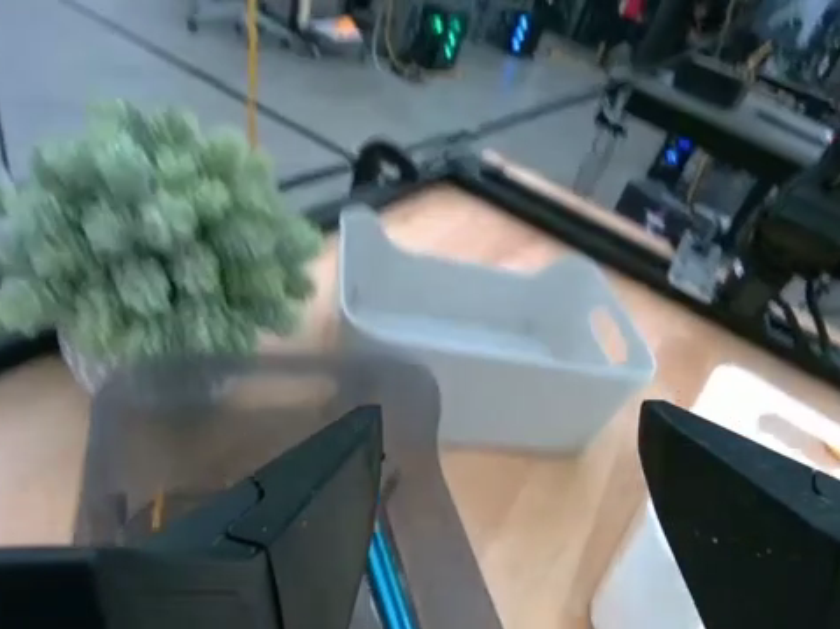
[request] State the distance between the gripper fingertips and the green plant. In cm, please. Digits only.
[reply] 18.6
